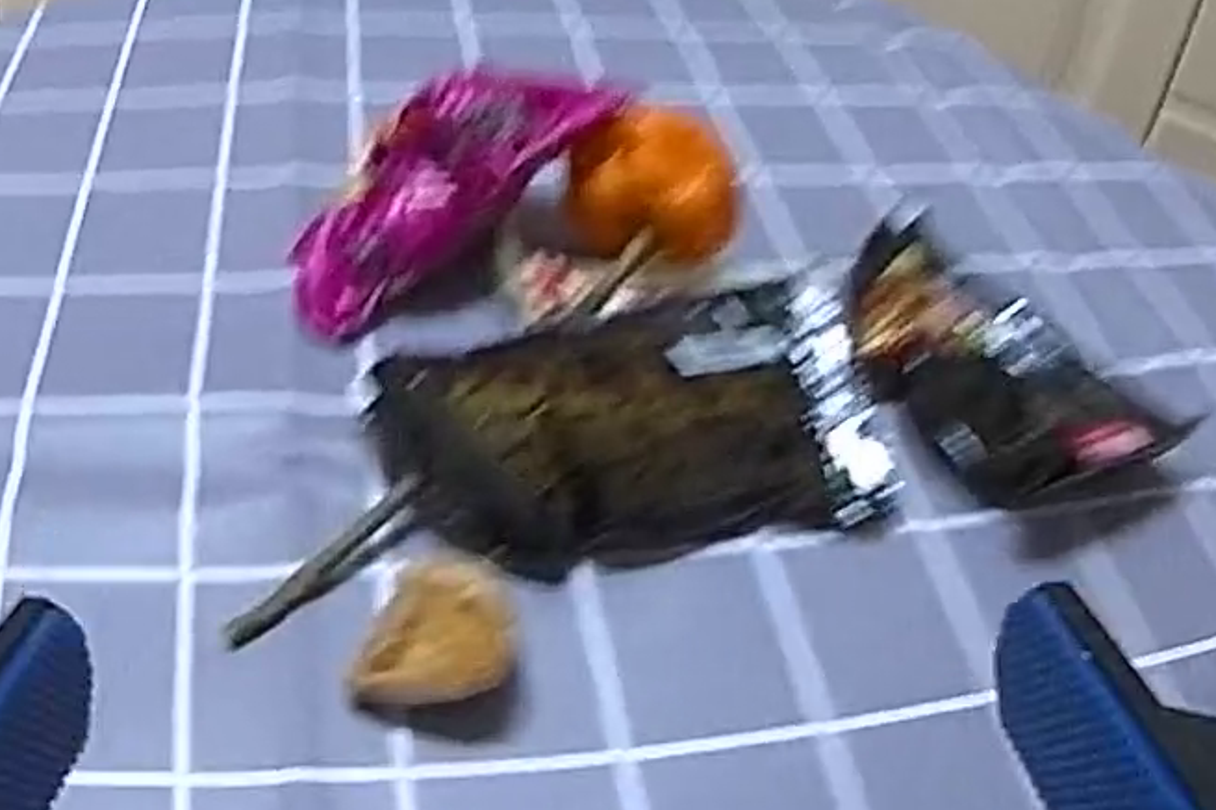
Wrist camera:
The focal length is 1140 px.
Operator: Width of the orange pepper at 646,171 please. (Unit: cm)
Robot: Just about 3.5 centimeters.
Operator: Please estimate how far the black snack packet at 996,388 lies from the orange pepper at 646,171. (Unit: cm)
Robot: Estimated: 8.5 centimeters.
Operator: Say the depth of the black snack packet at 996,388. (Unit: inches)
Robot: Depth: 8.6 inches.
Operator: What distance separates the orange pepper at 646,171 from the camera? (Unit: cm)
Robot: Maybe 23.3 centimeters.
